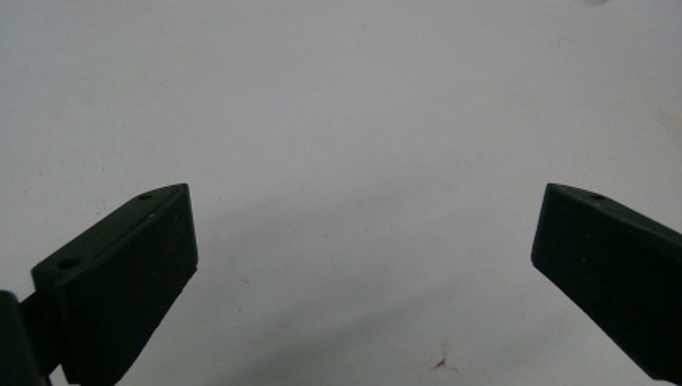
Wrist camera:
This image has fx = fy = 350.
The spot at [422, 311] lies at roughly 13.3 centimeters from the camera.
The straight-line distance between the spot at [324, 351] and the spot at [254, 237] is 5.1 centimeters.
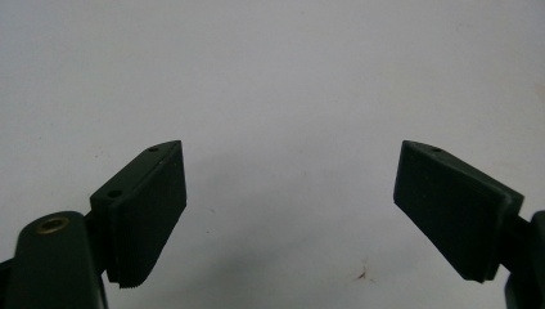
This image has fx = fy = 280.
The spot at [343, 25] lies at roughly 21.5 centimeters from the camera.
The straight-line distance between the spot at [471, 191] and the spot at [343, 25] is 17.9 centimeters.
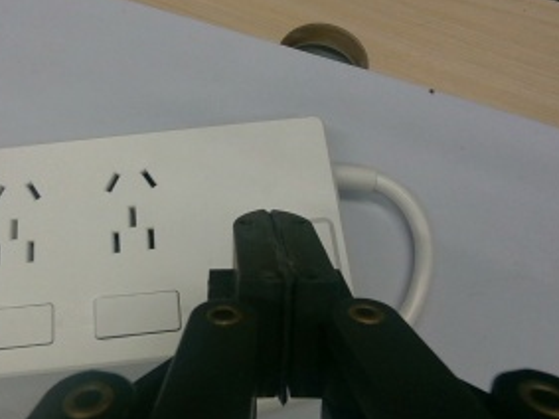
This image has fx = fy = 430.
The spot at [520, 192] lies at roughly 19.7 centimeters from the camera.
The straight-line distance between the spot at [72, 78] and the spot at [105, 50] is 2.1 centimeters.
